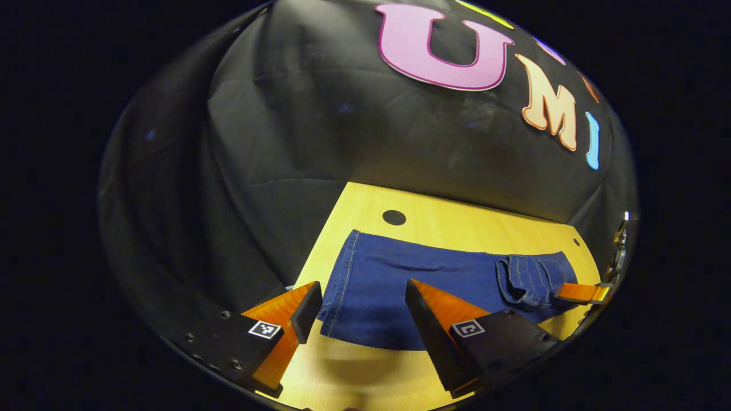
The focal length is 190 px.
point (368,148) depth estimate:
28.4 cm
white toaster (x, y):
not in this picture
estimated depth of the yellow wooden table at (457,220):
29.6 cm
